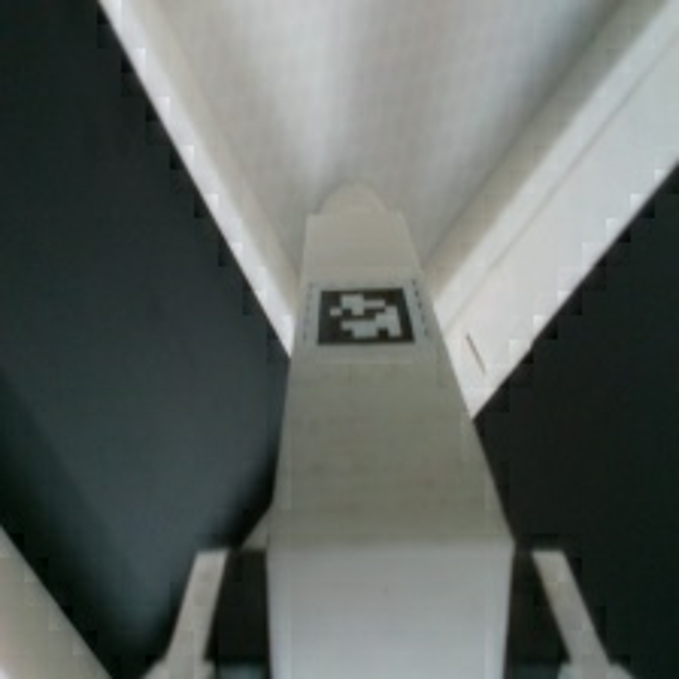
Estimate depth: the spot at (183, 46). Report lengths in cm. About 16.7 cm.
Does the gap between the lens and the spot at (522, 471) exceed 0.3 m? No.
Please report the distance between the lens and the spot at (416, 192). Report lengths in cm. About 17.8 cm.
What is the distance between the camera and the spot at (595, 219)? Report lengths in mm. About 153 mm.
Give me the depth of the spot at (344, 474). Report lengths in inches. About 2.8 in.
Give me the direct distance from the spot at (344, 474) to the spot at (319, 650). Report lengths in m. About 0.014 m.
